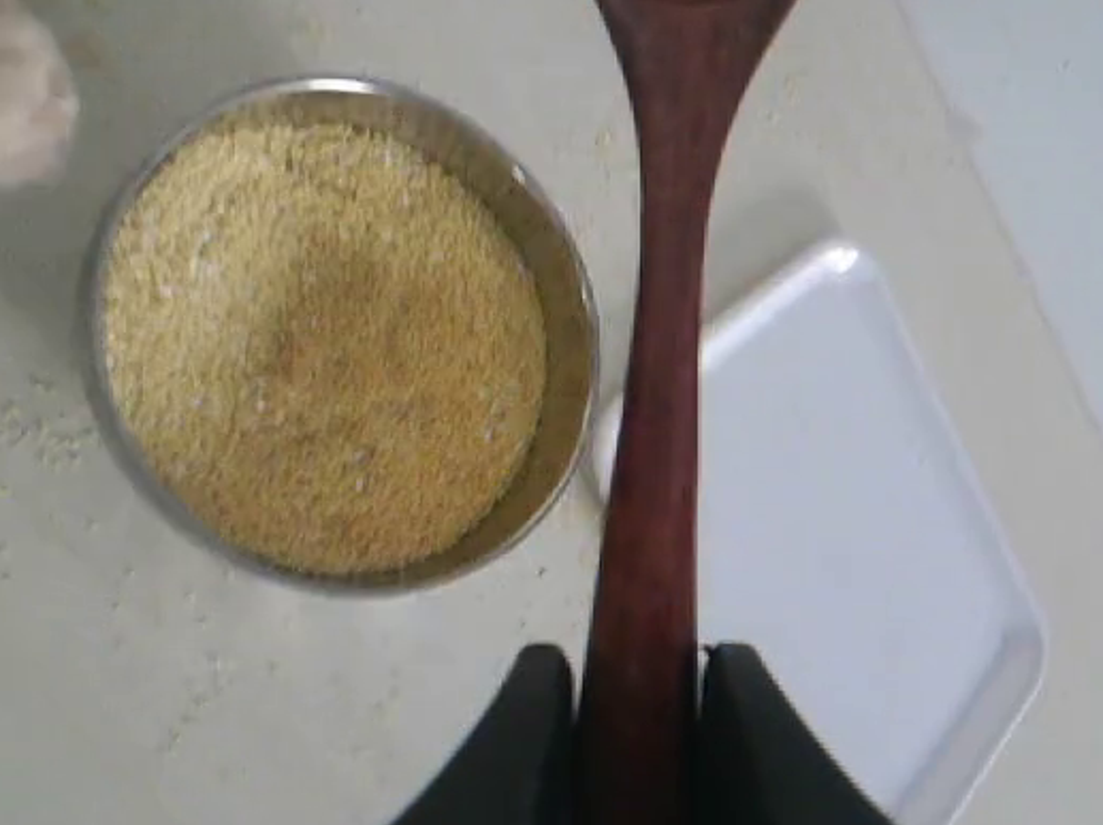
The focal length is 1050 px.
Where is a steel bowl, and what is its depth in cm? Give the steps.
Pixel: (370, 103)
Endpoints: (84, 334), (596, 334)
Size in the image = 596 − 84 = 512 px
True size ≈ 13.7 cm
Distance = focal length × true size ÷ size in the image = 1050 × 13.7 ÷ 512 = 28.1 cm
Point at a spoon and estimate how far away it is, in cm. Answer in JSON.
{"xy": [668, 22], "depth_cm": 14.3}
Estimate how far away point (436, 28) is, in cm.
36.8
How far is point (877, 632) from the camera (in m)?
0.485
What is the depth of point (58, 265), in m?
0.289
